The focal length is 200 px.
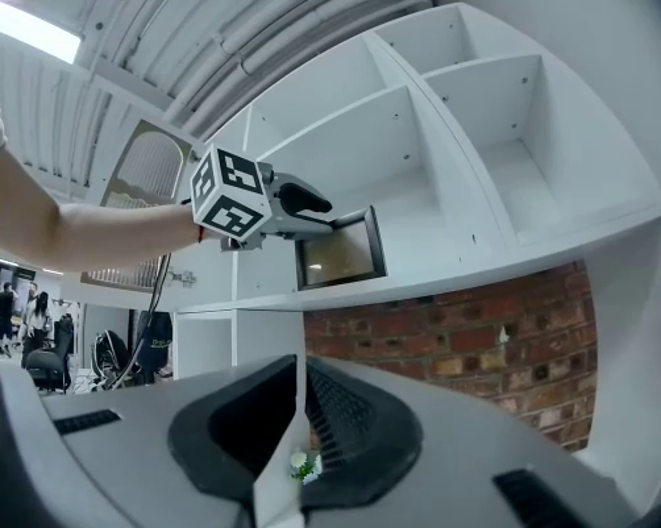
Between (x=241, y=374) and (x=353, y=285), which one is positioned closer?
(x=241, y=374)

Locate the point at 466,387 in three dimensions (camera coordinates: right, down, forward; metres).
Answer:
(0.323, 0.284, 0.382)

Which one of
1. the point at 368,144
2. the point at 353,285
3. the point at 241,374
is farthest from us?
the point at 368,144

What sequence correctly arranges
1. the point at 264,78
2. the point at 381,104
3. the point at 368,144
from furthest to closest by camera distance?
1. the point at 264,78
2. the point at 368,144
3. the point at 381,104

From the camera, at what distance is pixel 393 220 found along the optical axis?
48.5cm

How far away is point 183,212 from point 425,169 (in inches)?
19.53

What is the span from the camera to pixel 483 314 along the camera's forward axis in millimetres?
402

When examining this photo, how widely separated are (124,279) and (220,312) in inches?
11.64

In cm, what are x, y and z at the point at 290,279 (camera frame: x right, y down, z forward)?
(-10.3, 4.1, 50.2)

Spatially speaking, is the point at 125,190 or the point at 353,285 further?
the point at 125,190

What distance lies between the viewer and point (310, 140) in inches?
14.51

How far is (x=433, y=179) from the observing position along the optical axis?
1.281ft

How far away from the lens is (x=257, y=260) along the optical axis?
0.408 metres

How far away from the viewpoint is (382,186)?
1.680ft

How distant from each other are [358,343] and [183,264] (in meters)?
0.552

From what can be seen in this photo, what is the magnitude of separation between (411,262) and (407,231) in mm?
76

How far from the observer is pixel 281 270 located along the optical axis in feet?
1.562

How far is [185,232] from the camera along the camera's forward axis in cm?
20.8

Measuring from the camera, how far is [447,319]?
17.23 inches

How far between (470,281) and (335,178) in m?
0.387

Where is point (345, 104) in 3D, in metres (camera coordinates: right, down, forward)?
(0.063, -0.521, 0.553)

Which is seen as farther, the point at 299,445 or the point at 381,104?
the point at 299,445

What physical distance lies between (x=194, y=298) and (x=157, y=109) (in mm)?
1560
